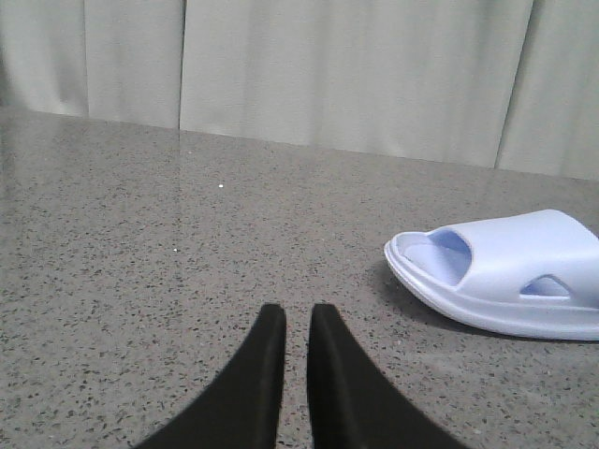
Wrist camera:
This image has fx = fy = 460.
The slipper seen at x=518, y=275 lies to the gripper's right.
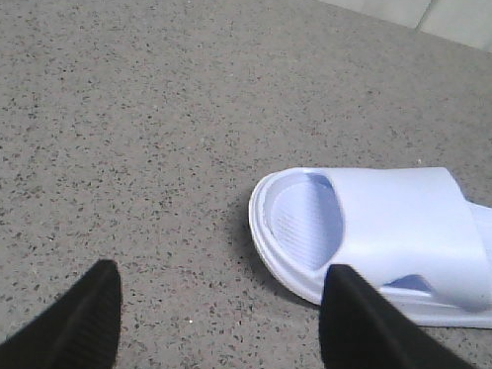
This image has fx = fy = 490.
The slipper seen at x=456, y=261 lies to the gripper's right.
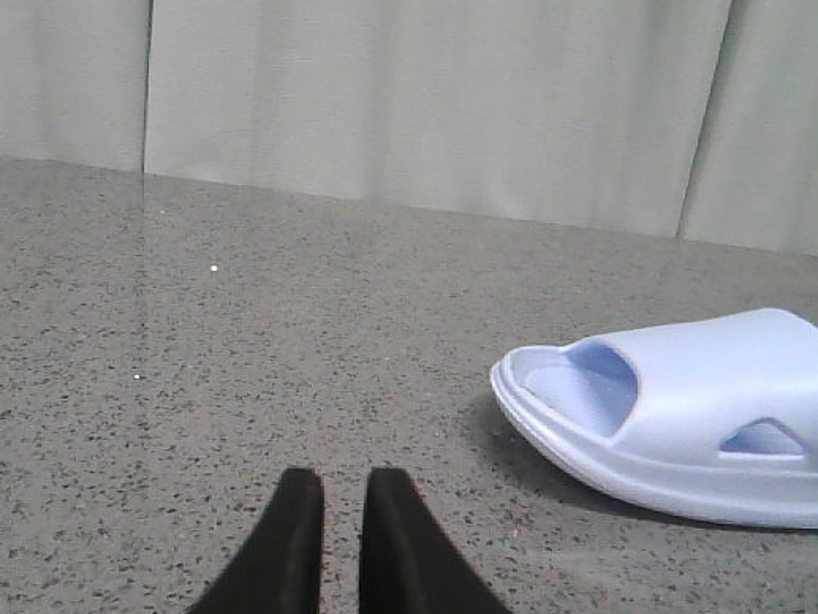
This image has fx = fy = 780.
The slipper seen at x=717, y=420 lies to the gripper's right.
